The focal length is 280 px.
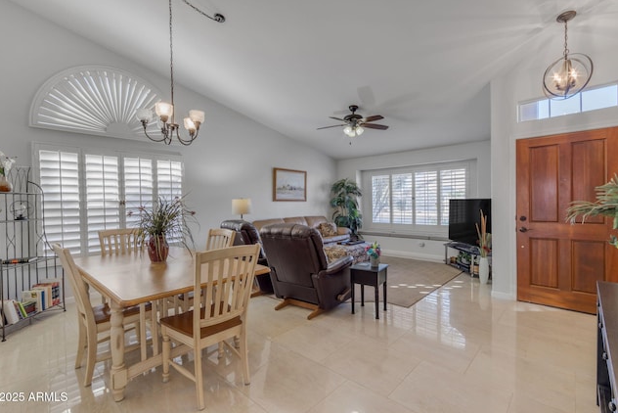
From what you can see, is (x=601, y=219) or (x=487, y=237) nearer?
(x=601, y=219)

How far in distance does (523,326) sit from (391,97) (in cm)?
341

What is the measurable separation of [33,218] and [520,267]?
20.8 feet

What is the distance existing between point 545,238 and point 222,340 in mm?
3888

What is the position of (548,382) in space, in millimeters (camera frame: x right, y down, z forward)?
(1762, 1293, 2089)

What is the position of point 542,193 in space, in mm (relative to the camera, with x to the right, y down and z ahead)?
(2884, -163, 3510)

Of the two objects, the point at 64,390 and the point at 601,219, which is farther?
the point at 601,219

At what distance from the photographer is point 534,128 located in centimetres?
356

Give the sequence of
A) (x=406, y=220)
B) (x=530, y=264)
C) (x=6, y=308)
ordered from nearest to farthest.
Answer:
1. (x=6, y=308)
2. (x=530, y=264)
3. (x=406, y=220)

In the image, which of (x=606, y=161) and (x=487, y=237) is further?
(x=487, y=237)

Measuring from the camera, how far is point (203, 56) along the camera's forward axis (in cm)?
411

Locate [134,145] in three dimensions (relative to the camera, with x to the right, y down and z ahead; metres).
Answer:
(-2.79, -0.98, 4.57)

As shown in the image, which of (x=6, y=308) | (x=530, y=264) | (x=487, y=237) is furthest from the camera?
(x=487, y=237)

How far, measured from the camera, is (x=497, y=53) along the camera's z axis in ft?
11.0

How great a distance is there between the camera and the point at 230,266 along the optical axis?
1878mm

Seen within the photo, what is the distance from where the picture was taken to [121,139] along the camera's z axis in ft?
14.6

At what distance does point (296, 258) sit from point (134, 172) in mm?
3141

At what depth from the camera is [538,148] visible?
11.6ft

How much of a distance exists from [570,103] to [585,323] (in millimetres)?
2510

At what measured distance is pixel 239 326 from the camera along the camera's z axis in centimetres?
209

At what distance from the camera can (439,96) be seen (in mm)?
4269

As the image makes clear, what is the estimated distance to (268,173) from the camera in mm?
6380

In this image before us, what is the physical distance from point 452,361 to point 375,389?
786mm
